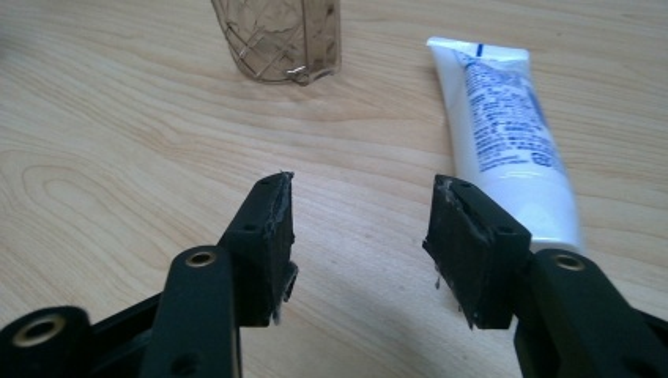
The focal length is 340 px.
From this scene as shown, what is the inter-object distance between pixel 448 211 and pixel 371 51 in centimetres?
17.8

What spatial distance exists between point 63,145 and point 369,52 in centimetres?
20.5

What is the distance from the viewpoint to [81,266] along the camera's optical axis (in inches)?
6.22

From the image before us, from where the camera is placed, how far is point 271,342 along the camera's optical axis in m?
0.13

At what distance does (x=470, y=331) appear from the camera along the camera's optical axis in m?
0.13

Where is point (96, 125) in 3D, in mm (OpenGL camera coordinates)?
(-151, 42, -217)

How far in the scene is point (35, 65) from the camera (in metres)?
0.27

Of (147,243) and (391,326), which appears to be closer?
(391,326)

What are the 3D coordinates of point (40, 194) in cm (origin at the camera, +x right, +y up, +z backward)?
(-16.1, -0.2, -18.7)

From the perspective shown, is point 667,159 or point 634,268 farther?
point 667,159

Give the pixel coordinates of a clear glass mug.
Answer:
(279, 35)

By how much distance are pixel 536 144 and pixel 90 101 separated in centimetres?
26.8

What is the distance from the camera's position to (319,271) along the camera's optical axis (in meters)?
0.15

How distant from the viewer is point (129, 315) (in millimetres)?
65

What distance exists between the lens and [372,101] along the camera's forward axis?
206 millimetres

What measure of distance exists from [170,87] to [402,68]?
0.16 m

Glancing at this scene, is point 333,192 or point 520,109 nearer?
point 520,109

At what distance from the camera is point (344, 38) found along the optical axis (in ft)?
0.82
